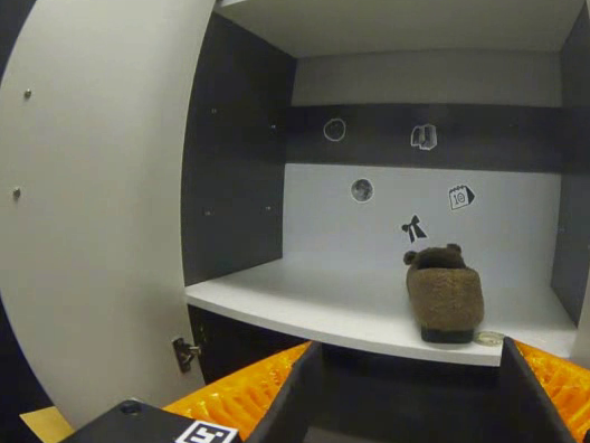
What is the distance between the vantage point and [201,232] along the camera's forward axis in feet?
1.620

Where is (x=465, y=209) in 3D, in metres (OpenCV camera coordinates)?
(0.270, -0.020, 0.520)

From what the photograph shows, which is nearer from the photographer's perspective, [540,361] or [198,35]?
[540,361]

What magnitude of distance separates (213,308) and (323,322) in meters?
0.144

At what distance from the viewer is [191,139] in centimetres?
45.5

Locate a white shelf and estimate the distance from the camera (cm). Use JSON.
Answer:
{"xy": [344, 301], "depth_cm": 45.2}

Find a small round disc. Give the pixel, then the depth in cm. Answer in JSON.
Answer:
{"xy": [489, 338], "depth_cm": 30.3}

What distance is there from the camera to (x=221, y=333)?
0.524 meters

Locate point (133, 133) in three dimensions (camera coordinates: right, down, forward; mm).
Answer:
(-194, -105, 371)

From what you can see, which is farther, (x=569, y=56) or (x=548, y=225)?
(x=548, y=225)

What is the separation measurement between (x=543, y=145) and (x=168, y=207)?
55.5 cm

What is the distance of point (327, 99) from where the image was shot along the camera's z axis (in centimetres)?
62.7

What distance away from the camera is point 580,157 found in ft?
1.030

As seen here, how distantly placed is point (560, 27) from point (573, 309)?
43.7 cm

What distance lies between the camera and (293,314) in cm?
40.1

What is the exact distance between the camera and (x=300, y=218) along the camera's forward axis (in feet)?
2.233

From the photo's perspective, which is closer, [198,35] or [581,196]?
[581,196]

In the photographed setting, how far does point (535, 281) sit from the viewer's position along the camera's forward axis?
46.5cm
